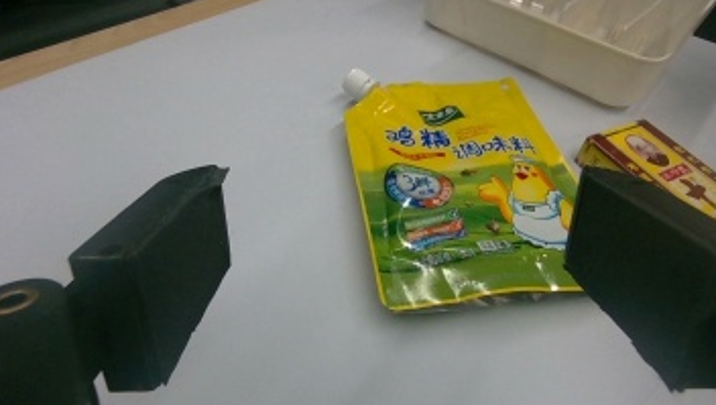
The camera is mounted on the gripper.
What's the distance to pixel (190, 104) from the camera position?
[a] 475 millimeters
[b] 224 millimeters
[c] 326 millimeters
c
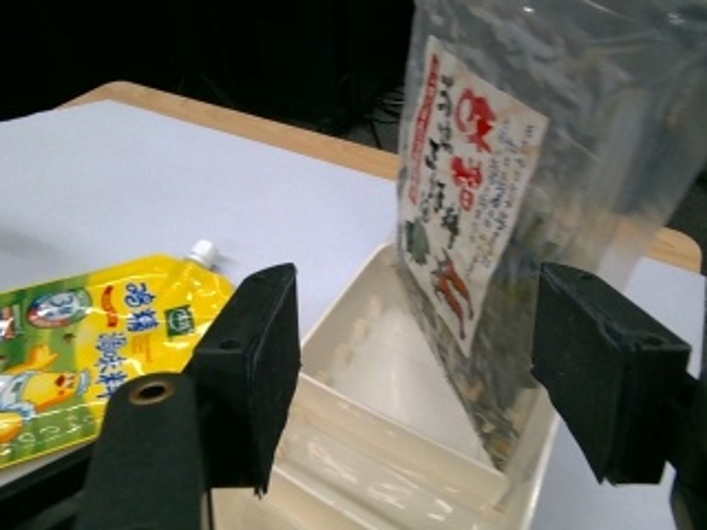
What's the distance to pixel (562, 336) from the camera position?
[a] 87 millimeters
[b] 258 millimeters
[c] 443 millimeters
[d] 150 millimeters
a
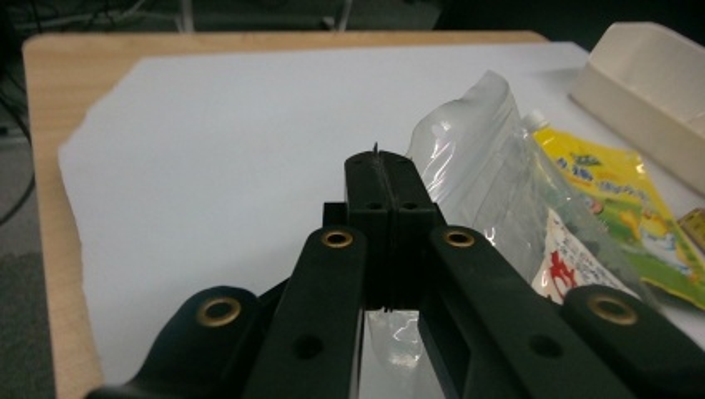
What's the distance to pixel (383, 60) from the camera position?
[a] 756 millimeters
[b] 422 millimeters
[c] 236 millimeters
b
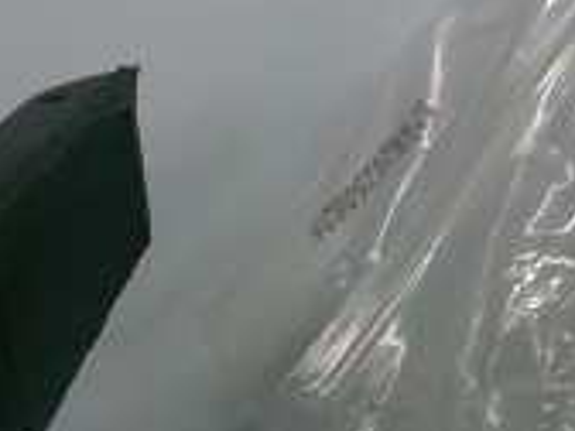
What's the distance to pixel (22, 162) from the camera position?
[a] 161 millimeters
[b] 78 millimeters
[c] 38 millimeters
b
